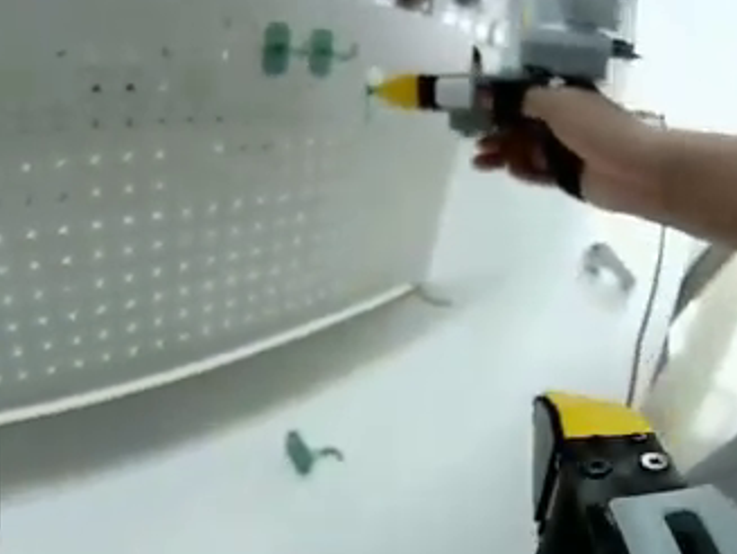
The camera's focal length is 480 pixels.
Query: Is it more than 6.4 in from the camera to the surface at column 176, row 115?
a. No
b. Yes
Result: b.
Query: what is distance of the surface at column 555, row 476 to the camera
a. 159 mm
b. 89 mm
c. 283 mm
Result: b.
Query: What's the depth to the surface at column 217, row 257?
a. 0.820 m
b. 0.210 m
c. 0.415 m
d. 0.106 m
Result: c.
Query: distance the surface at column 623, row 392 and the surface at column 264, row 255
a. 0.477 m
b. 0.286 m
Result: a.
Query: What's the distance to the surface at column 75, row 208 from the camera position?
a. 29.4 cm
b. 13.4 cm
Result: a.
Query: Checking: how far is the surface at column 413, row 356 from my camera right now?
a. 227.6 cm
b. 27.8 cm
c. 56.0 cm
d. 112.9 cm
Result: c.
